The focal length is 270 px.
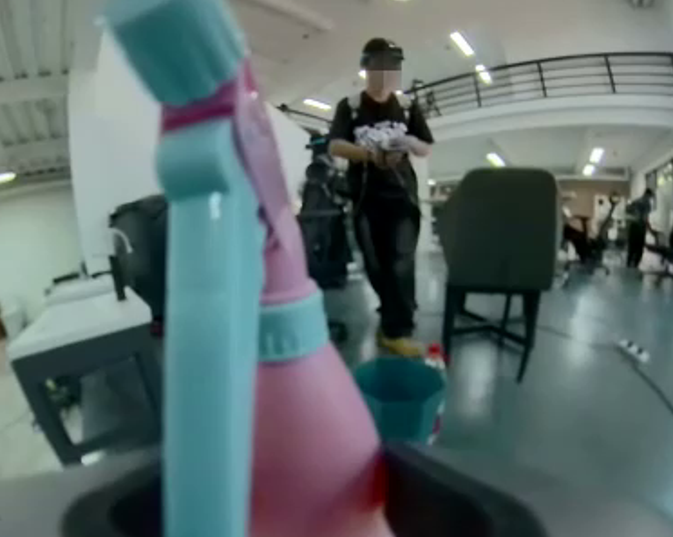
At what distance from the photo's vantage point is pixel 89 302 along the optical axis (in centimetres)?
86.8

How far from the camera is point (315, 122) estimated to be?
7696mm

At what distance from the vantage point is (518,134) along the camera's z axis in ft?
15.669

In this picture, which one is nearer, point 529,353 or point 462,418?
point 462,418

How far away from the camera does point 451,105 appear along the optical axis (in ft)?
18.416

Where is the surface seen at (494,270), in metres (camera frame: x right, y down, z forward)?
(0.540, -0.005, 0.885)

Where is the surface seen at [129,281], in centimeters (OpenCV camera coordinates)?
(-148.2, 5.0, 161.8)

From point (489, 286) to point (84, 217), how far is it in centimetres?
283.0

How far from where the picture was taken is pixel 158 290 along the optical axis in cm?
176.6

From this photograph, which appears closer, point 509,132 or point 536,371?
point 536,371

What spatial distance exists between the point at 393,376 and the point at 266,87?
9533 millimetres

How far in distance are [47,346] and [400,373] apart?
3.113 ft

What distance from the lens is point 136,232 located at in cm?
166.6

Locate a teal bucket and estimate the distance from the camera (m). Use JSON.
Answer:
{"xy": [406, 393], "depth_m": 0.707}

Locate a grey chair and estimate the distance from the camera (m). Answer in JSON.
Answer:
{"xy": [505, 254], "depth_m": 0.856}

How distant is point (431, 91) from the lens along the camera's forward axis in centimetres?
578.3

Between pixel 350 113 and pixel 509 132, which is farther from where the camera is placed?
pixel 509 132

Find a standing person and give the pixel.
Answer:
(382,199)

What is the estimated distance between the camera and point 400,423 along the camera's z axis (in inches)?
21.42

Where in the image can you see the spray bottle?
(297, 416)

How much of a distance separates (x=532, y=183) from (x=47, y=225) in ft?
21.669
